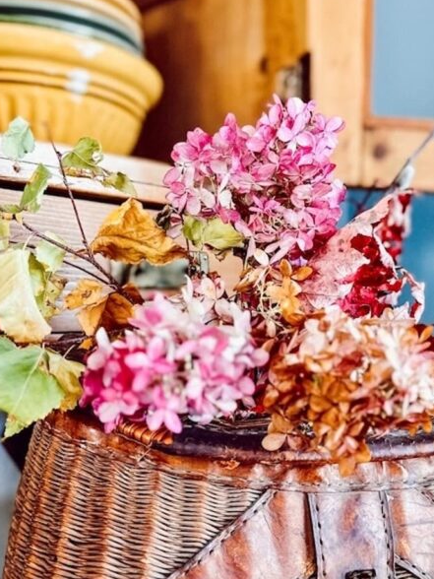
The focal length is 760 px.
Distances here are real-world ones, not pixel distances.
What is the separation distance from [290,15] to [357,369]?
0.57 m

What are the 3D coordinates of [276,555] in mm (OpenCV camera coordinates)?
(39, 174, 483)

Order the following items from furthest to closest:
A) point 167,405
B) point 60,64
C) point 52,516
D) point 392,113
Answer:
point 392,113, point 60,64, point 52,516, point 167,405

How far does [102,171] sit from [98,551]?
0.90ft

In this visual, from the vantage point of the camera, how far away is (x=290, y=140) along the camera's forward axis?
0.54 metres

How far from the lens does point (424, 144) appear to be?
0.72 meters

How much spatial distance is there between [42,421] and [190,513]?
0.52 ft

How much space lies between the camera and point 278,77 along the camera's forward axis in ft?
2.93

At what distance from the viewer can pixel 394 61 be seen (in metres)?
0.94

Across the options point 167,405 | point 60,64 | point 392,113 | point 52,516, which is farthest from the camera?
point 392,113

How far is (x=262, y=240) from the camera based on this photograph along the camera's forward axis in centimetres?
56

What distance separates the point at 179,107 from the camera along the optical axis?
1.08m

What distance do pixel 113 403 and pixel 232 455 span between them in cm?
9

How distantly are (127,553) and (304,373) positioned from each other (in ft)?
0.56

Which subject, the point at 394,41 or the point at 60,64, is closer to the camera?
the point at 60,64

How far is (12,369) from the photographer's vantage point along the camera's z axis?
0.49m

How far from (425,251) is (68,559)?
705 mm

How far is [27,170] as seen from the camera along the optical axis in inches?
26.9

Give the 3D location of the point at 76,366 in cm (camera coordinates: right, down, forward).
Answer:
(-9, 5, 50)

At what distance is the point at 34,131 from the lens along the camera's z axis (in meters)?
0.78

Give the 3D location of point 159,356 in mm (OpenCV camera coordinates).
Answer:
(-32, 38, 428)

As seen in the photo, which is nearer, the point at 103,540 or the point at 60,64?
the point at 103,540

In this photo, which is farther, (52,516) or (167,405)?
(52,516)
